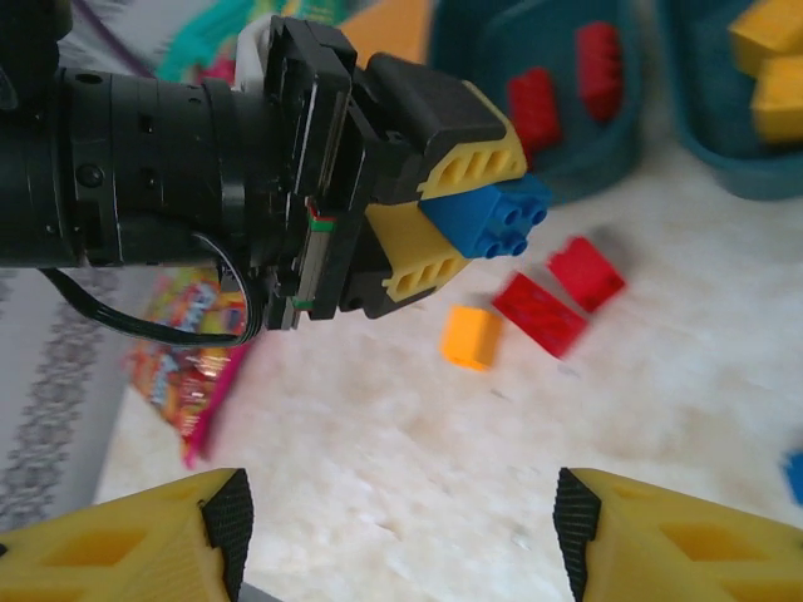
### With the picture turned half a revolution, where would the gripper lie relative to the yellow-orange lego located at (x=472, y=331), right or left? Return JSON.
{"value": "right"}

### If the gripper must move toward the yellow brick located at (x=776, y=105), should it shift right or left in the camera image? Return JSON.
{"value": "right"}

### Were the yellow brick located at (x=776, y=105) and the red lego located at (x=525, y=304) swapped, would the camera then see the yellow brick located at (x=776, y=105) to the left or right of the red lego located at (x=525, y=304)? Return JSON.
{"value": "left"}

